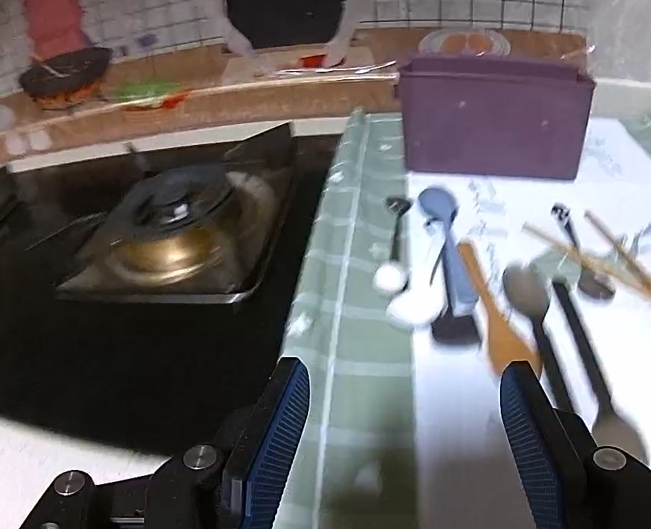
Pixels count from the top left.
In this image, which is closer: point (151,381) or point (255,216)?
point (151,381)

Measure how far point (24,179) and point (151,381) are from each other. Report lengths in cm. Roughly is fine. Number only.
54

What is the distance between the camera and point (171,275)? Report lengths in cm. Roughly is fine. Number only.
36

Tell me whether point (318,229) is closer to the camera than point (467,48). Yes or no?
Yes

From the camera, how far is point (24,179)? Report lengths in cm. Roughly is fine. Number only.
61

Is point (195,109) less than 40 centimeters out from the lens? Yes or no?
No

Kindly provide the distance between point (255,216) and point (318,229). Report lengths in cm. Roughly is fine. Number only.
7

How far off is point (171,275) from point (467,48)? Report lengths in cm. Roughly is fine. Number only.
45

